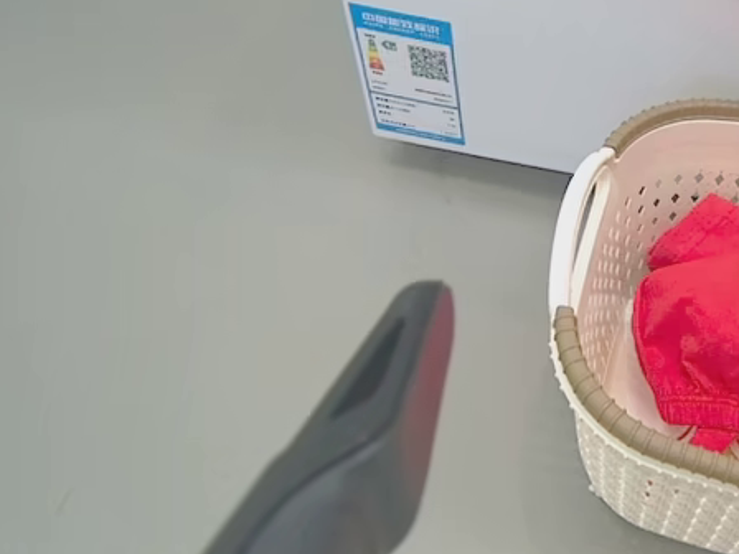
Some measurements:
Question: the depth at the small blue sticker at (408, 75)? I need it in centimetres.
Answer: Its depth is about 53.2 centimetres.

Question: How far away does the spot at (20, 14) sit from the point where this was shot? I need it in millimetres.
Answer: Around 791 millimetres.

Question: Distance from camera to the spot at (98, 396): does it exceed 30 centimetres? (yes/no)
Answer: yes

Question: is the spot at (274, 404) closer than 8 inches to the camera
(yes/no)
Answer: no

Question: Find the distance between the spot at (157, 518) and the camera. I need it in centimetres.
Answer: Its depth is about 48.2 centimetres.

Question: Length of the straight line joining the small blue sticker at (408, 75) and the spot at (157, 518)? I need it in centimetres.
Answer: I get 29.2 centimetres.

